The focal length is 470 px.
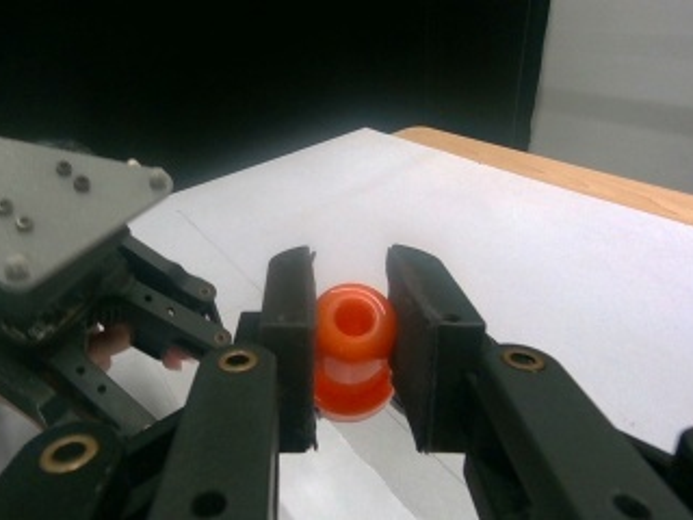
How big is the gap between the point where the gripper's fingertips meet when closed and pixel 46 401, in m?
0.111

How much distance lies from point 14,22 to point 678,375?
2.616 feet

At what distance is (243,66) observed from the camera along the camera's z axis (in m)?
0.806

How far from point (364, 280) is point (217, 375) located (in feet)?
0.981

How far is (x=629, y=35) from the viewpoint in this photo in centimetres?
139.1

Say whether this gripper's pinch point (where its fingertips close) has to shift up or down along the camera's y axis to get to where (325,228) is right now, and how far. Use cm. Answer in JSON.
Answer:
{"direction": "up", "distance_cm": 3.5}

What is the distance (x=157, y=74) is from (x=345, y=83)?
40.0cm

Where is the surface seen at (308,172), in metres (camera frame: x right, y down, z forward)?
(-0.045, -0.102, 0.545)

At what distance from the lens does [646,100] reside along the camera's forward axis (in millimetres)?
1428

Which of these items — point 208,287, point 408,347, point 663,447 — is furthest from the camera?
point 663,447

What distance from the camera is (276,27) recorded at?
0.824 m

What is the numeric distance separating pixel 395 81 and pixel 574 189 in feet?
2.241

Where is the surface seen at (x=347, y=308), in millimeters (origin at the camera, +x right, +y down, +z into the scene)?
(0, 10, 96)

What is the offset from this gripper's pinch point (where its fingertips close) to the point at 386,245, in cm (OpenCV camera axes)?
(3.3, -1.8, 28.8)

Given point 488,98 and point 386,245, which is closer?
point 386,245

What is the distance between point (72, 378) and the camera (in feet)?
0.511

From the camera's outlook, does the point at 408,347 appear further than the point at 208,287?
No

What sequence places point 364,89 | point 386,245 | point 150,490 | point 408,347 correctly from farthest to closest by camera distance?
point 364,89 → point 386,245 → point 408,347 → point 150,490

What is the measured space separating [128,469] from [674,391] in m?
0.283

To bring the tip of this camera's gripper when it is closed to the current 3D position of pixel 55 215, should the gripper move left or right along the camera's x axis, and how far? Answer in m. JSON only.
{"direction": "left", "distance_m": 0.081}

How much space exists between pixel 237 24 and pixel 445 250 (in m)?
0.610

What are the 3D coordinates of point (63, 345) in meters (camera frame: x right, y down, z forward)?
(-0.101, 0.031, 0.160)

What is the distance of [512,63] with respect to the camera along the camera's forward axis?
1318 millimetres

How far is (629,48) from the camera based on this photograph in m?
1.404

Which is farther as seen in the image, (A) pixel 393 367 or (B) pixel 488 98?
(B) pixel 488 98

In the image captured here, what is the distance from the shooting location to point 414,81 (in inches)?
43.92

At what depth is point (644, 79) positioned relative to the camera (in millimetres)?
1409
